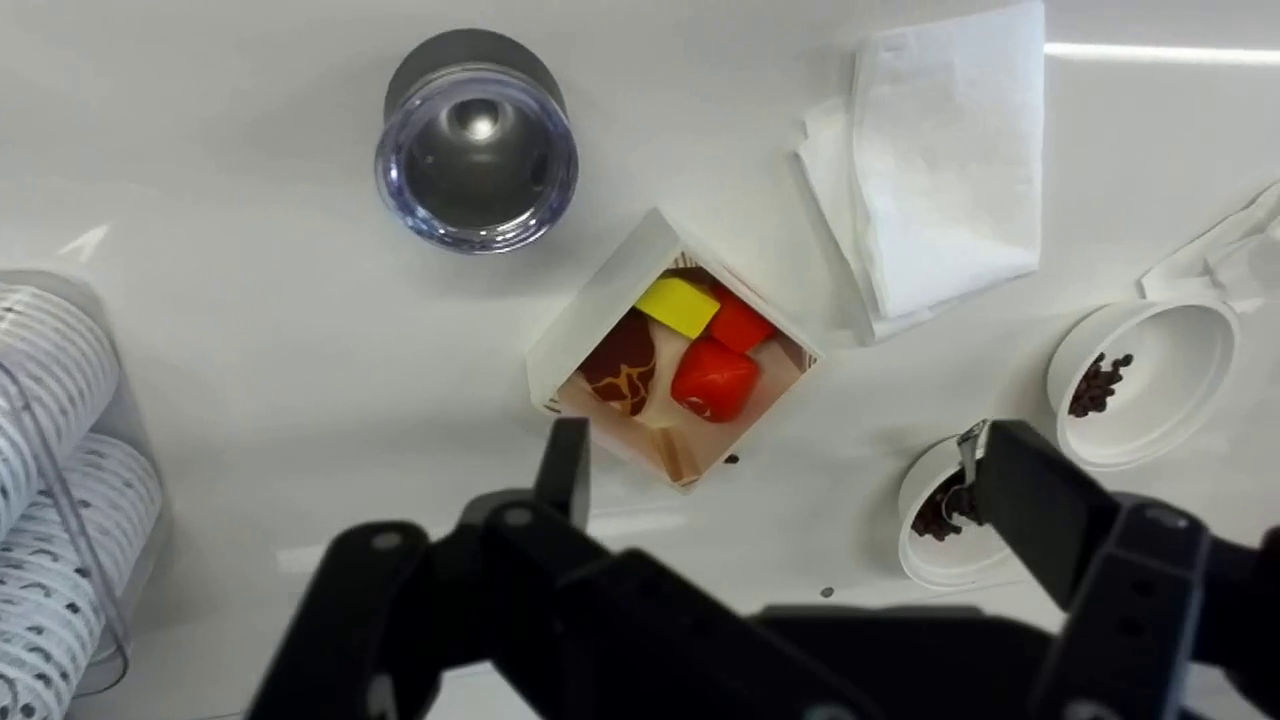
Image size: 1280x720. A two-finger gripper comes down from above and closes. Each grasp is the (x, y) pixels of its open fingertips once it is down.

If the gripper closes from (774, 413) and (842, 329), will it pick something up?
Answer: No

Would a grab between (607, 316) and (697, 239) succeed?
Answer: No

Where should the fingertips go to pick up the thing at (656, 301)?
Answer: [[679, 344], [748, 264]]

